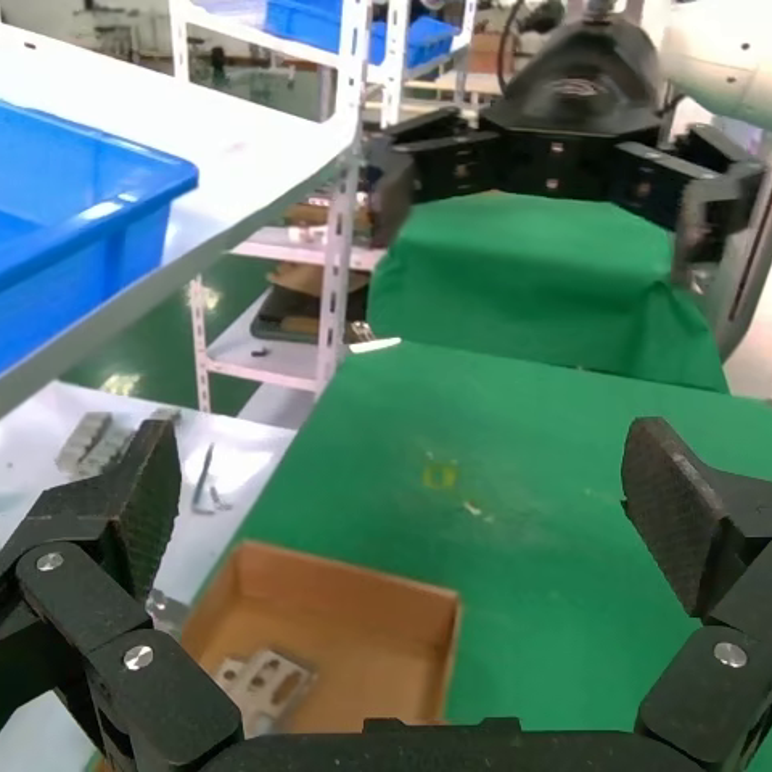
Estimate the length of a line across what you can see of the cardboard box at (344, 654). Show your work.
Physical size ≈ 19.4 cm
Opposite edges: (190, 617), (447, 680)
Size in pixels = √((447 − 190)² + (680 − 617)²) = 265 px
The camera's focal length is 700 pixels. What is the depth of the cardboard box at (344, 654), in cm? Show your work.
Distance = focal length × physical size / size in pixels = 700 × 19.4 / 265 = 51.2 cm
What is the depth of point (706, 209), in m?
0.228
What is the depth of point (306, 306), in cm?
209.5
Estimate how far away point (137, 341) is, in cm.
245.5
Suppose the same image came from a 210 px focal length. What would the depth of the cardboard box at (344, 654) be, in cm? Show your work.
Distance = focal length × physical size / size in pixels = 210 × 19.4 / 265 = 15.4 cm
